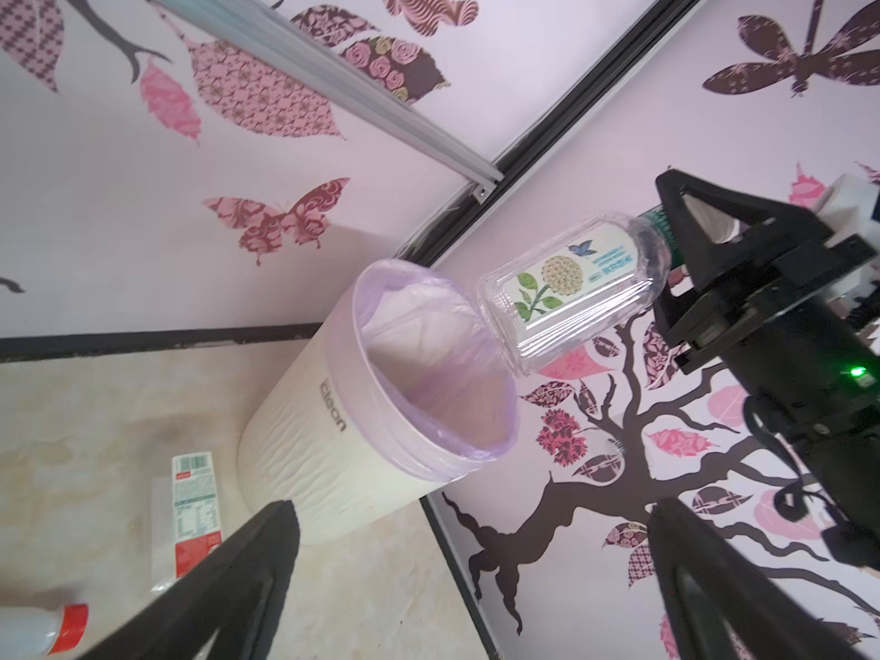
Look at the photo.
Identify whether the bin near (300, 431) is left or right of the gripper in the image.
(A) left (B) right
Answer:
(A) left
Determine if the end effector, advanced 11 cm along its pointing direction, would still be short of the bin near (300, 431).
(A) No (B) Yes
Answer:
(B) Yes
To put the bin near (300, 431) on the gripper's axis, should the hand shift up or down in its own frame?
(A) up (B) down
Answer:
(B) down
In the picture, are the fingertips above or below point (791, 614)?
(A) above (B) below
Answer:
(A) above
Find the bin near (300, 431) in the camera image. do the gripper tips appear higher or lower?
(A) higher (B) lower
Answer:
(B) lower
